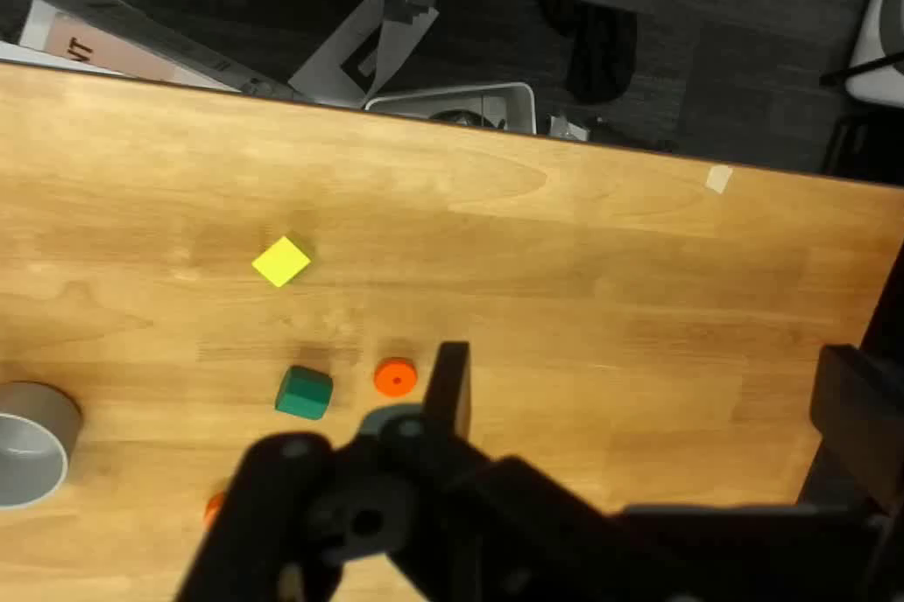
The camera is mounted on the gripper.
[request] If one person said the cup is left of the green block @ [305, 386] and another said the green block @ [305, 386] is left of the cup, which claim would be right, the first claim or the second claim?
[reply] The first claim.
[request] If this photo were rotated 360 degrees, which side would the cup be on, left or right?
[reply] Left.
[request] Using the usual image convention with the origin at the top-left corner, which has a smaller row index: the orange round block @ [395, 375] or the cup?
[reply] The orange round block.
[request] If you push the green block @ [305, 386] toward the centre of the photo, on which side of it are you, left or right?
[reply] Left.
